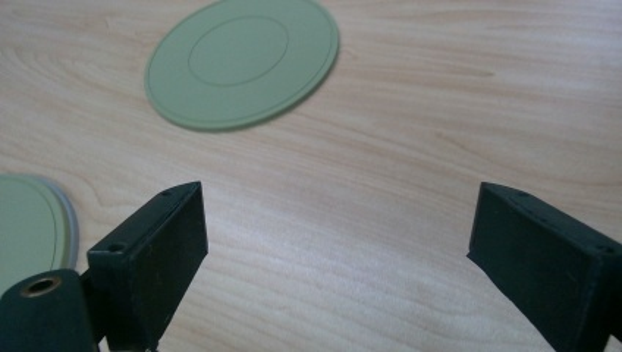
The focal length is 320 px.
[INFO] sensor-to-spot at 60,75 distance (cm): 29
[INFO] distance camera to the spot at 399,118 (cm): 20
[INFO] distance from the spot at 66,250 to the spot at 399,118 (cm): 22
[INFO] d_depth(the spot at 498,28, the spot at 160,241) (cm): 16
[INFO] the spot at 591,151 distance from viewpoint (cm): 17
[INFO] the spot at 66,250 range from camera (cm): 19
